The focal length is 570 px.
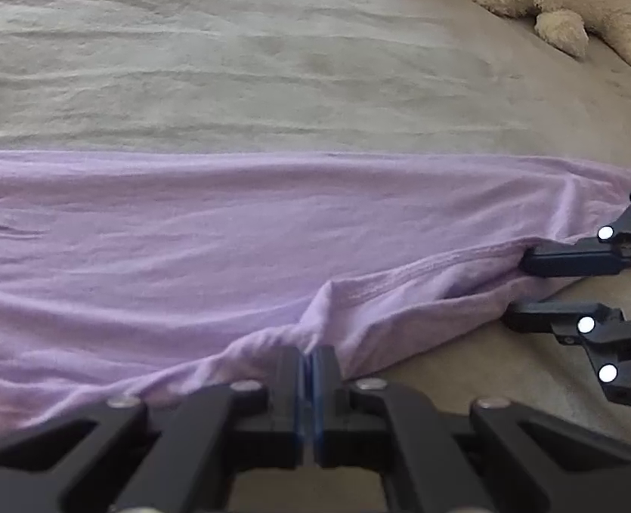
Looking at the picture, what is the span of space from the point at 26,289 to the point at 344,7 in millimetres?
416

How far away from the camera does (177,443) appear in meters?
0.08

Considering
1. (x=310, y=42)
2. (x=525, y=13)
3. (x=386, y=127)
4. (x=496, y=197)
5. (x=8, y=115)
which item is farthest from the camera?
(x=525, y=13)

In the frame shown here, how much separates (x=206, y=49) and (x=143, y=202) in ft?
0.57

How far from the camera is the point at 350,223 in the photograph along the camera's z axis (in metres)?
0.27

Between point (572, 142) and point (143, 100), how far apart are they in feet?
1.17

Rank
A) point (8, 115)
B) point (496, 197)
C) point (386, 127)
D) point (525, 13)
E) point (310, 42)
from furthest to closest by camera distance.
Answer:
point (525, 13)
point (310, 42)
point (386, 127)
point (496, 197)
point (8, 115)

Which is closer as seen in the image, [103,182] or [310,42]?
[103,182]

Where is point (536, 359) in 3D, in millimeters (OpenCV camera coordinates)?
(103, 49, 248)

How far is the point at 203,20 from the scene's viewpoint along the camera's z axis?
397 mm

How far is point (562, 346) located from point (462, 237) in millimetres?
77

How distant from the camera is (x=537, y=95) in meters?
0.50

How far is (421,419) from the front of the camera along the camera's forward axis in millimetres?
91

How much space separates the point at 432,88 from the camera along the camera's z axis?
428 mm

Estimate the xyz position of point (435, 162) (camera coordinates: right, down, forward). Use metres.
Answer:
(0.074, -0.057, 0.338)

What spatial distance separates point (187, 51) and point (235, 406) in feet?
1.03

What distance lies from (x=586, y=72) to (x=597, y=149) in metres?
0.20

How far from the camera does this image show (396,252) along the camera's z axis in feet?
0.86

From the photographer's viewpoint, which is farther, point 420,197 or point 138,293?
point 420,197

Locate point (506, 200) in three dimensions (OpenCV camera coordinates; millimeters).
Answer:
(118, -34, 335)

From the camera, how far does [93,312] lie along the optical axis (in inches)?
7.37

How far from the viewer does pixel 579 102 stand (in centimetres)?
51.9

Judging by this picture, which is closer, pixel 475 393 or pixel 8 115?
pixel 475 393
